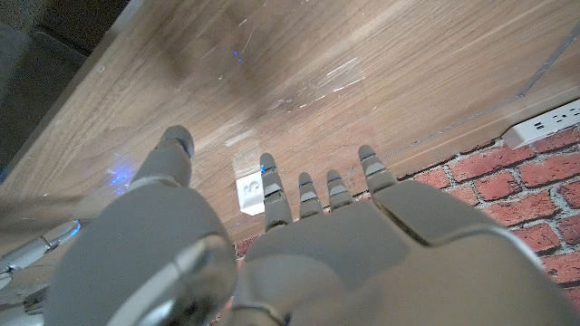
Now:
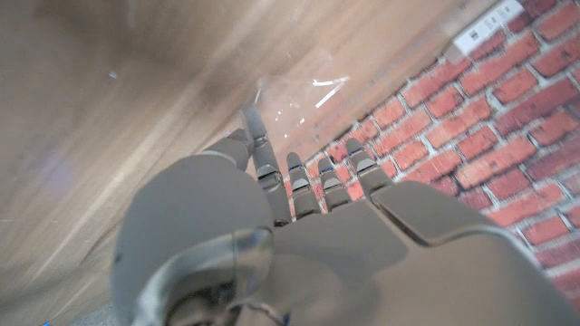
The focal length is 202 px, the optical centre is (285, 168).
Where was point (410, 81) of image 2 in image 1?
[460, 155]
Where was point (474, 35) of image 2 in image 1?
[540, 127]
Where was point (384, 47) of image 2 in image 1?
[431, 112]
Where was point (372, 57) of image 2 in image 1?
[417, 118]
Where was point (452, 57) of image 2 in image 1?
[512, 142]
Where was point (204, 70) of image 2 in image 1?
[274, 89]
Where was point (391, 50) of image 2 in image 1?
[438, 116]
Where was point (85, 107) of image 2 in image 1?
[195, 92]
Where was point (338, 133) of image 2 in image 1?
hidden
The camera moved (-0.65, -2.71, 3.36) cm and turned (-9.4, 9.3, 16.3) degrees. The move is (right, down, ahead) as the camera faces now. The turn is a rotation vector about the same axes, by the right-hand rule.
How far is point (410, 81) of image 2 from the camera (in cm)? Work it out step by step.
Same point in image 1: (460, 155)
Lens distortion: small, but non-square pixels can throw off triangulation
Estimated depth ≈ 63.5 cm
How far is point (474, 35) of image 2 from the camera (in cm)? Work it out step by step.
Same point in image 1: (540, 127)
Lens distortion: small, but non-square pixels can throw off triangulation
Estimated depth ≈ 50.9 cm
